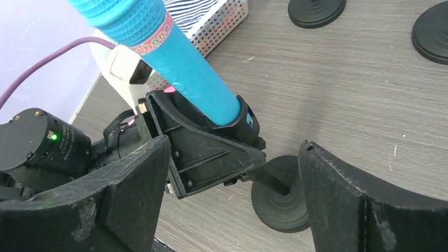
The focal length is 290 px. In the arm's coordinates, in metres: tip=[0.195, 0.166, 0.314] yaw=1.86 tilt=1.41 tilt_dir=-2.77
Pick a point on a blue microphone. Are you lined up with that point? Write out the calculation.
Blue microphone: at (160, 48)
Where the gripper would land if it went straight down: (327, 223)
Offset right in the picture: about -0.043 m
Offset up in the picture: about 0.066 m
Picture right, in the arm's axes = (cos(yaw), sin(yaw)) = (cos(1.86), sin(1.86)) = (-0.285, 0.958)
Picture up, in the arm's axes = (-sin(yaw), cos(yaw)) = (-0.958, -0.285)
Move = offset right * picture right + offset up * picture up = -0.043 * (-0.285, 0.958) + 0.066 * (-0.958, -0.285) = (-0.051, -0.060) m
Target = tip + move = (0.195, 0.166) + (-0.051, -0.060) = (0.144, 0.106) m
Distance to move = sqrt((-0.051)^2 + (-0.060)^2) = 0.079 m
Lined up (within 0.02 m)? 0.079 >= 0.02, so no
